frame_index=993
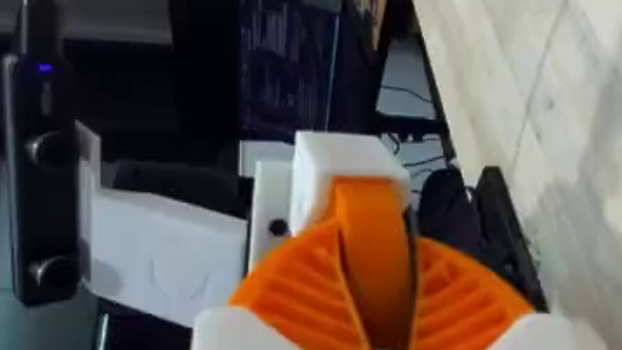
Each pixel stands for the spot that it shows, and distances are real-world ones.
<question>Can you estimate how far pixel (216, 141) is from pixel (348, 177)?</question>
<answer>210.4 cm</answer>
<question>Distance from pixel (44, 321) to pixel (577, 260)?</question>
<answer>423.4 cm</answer>
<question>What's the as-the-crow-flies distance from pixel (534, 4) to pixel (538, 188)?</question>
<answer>12.9 cm</answer>
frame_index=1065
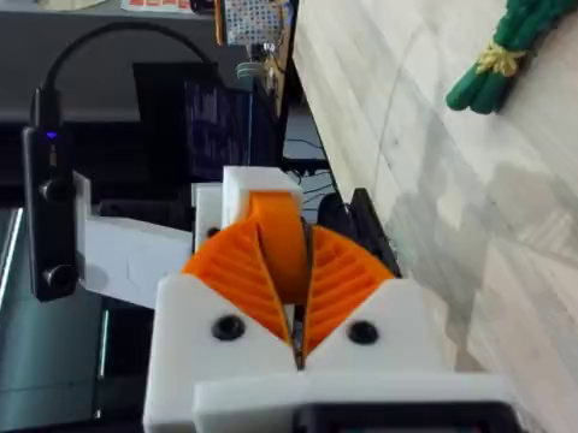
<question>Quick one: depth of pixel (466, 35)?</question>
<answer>30.2 cm</answer>
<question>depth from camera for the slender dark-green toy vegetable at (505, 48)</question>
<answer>23.9 cm</answer>
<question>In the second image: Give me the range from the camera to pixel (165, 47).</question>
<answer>296.7 cm</answer>
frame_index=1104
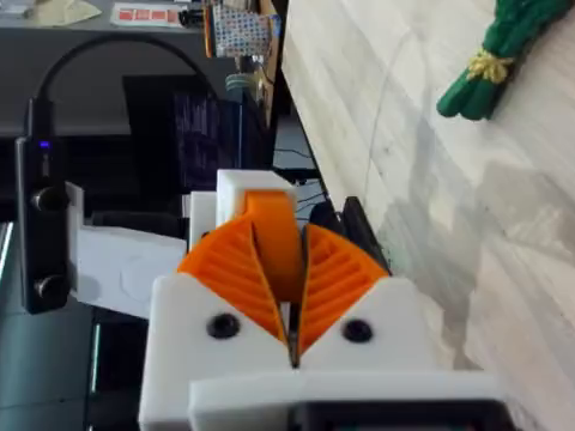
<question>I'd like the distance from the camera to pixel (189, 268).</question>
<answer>14.2 cm</answer>
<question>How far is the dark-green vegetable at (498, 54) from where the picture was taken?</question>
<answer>24.0 cm</answer>
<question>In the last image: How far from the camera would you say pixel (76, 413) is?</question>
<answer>363.4 cm</answer>
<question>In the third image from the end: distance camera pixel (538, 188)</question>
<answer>41.7 cm</answer>
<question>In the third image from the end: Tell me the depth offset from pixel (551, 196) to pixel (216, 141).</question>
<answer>185.5 cm</answer>
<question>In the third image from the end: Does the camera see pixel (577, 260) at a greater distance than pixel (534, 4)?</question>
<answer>no</answer>
